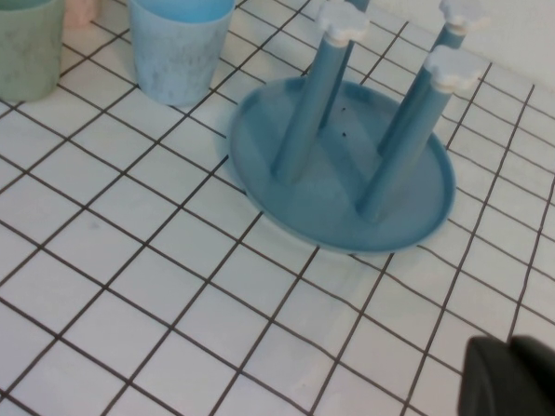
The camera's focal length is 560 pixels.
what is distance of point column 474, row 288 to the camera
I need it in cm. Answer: 40.2 cm
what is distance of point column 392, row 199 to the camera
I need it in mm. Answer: 401 mm
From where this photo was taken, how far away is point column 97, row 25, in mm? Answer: 489 mm
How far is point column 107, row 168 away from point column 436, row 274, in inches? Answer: 9.6 in
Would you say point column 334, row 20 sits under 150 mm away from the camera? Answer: no
